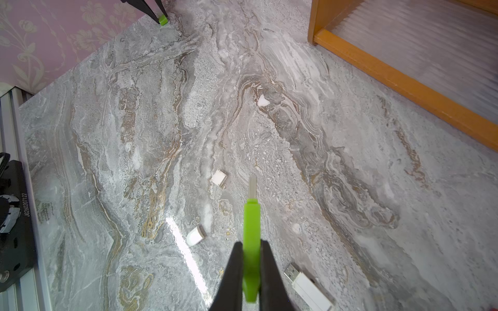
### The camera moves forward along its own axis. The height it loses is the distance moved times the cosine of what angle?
22 degrees

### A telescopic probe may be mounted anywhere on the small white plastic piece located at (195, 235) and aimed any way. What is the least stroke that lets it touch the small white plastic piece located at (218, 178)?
53 millimetres

